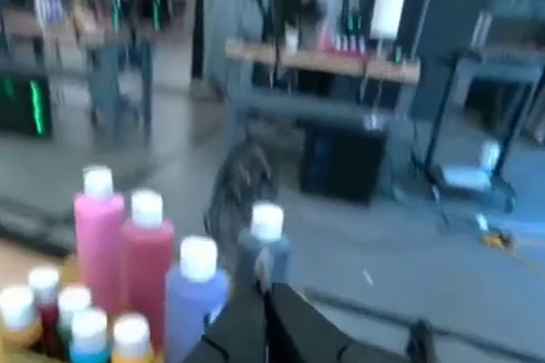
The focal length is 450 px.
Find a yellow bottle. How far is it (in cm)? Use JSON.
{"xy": [131, 333], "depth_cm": 33.6}
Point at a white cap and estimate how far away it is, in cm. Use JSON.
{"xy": [197, 251], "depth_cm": 32.7}
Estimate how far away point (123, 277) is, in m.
0.421
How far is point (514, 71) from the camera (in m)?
2.628
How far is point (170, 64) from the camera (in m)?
5.606
